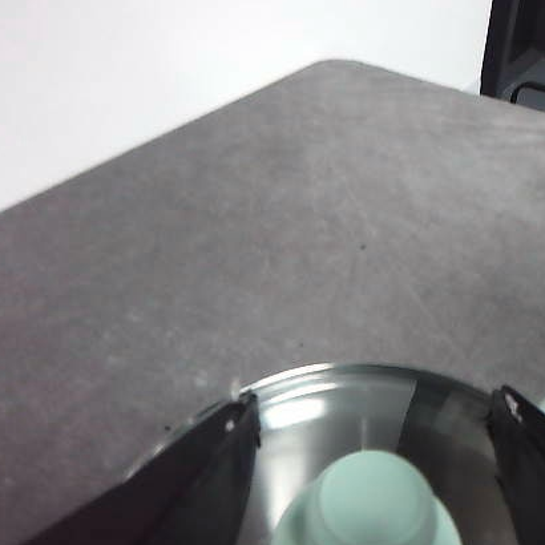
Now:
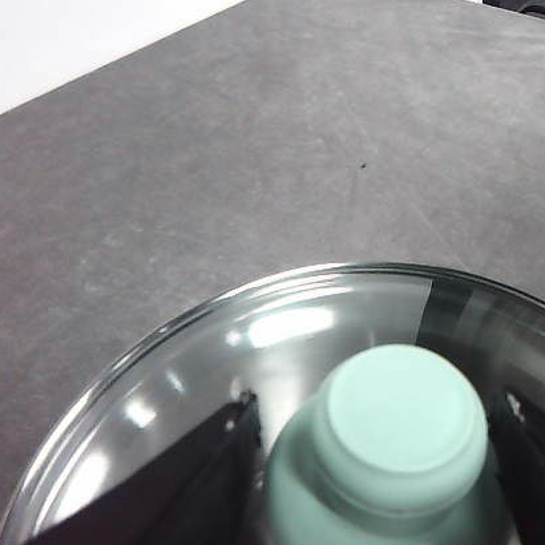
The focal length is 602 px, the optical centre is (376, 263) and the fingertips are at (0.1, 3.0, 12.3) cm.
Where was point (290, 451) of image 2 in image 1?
[290, 528]
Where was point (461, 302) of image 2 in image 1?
[441, 399]
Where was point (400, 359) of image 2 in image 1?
[377, 464]
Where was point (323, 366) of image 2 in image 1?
[321, 450]
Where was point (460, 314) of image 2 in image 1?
[440, 409]
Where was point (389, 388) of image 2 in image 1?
[367, 488]
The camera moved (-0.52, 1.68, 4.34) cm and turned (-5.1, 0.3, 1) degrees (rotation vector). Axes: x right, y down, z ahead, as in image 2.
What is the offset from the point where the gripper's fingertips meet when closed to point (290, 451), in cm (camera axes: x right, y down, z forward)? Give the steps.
Match in image 1: (290, 528)
Lens distortion: small, but the shift is too small to rely on once the turn is undone
Depth ≈ 11.5 cm
Right of the camera = (x - centre x) * depth / focal length = (290 - 376) * 11.5 / 602 = -1.6 cm
Down from the camera = (y - centre y) * depth / focal length = (451 - 263) * 11.5 / 602 = 3.6 cm
Offset = (right, down, depth) - fingertips = (-1.6, 3.6, 11.5) - (0.1, 3.0, 12.3) = (-1.7, 0.6, -0.8) cm
If I closed now, would that point be between the fingertips? yes
